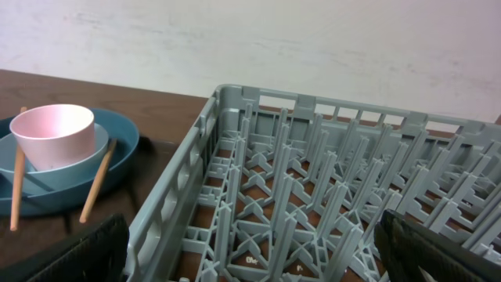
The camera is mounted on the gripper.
Is the wooden chopstick at (105, 163) on the gripper's right or left side?
left
What forward distance along the gripper's pointing direction separates the fingertips from the wooden chopstick at (105, 163)? Answer in cm. Digits only.
17.4
Lateral shift needed to align the end effector with the pink-white cup? Answer in cm.
23.2 left
From the fingertips, how far forward (along the gripper axis) is the pink-white cup? Answer in cm. Digits only.
20.2
